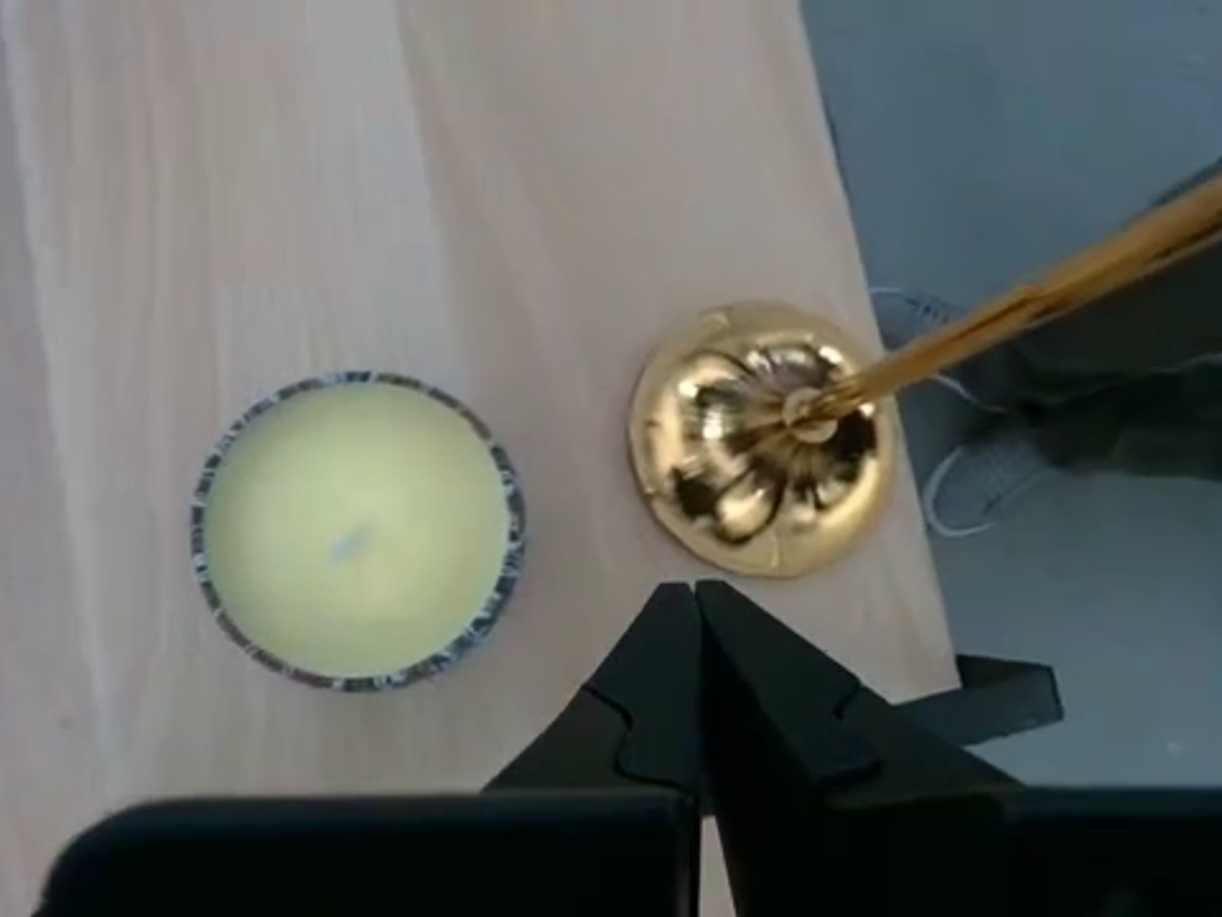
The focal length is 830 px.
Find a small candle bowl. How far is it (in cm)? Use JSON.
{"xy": [360, 518], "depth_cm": 15.2}
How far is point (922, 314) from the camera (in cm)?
122.1
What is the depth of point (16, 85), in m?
0.186
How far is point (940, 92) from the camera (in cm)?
128.1
